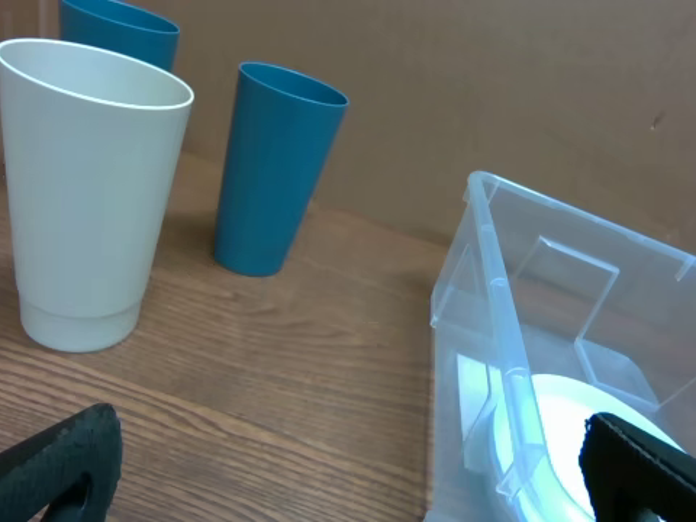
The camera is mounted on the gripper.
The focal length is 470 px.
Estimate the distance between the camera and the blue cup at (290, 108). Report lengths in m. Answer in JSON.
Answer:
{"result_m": 0.337}
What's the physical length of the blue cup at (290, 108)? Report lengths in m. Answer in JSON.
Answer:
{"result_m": 0.178}
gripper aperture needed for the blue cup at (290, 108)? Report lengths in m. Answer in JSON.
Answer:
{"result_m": 0.075}
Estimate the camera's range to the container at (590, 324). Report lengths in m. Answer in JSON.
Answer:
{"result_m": 0.511}
